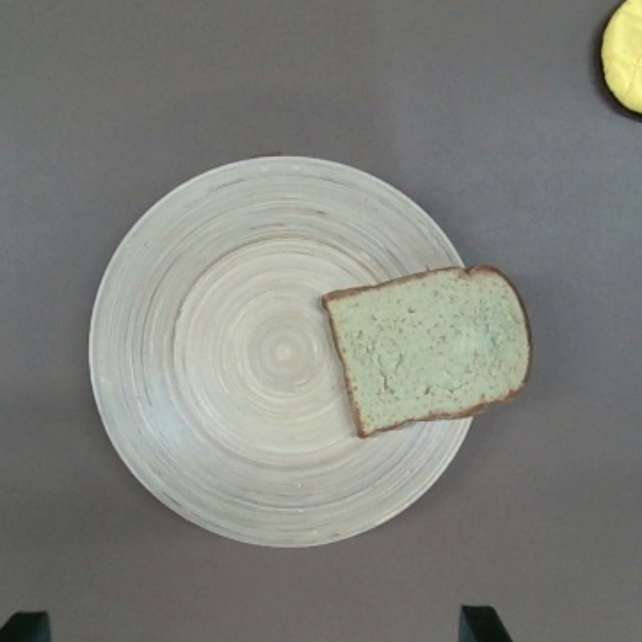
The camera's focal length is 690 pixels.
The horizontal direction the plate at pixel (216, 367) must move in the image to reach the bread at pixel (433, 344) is right.
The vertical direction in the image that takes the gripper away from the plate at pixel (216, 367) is down.
